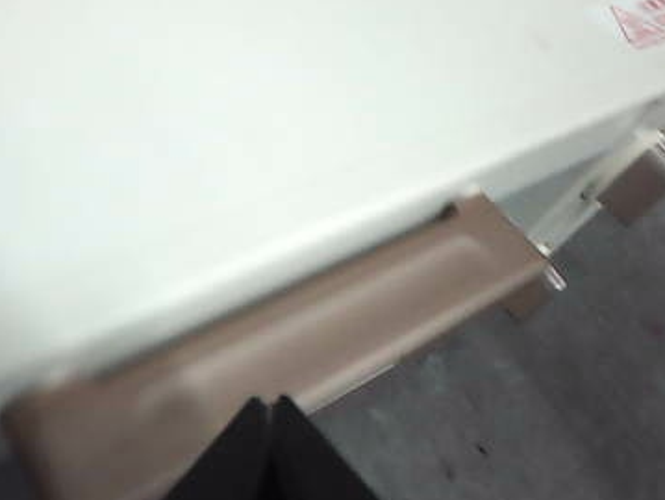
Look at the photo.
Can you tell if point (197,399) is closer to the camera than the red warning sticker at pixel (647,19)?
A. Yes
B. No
A
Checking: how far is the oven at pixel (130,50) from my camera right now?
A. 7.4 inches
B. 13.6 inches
A
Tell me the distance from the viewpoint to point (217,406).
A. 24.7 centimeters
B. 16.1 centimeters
B
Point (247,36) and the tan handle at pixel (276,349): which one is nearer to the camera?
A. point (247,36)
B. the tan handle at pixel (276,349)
B
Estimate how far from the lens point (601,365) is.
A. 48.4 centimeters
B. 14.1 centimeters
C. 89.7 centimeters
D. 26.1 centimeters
A
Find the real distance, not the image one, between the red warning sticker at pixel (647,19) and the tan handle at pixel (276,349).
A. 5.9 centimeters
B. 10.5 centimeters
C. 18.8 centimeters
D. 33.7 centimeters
C
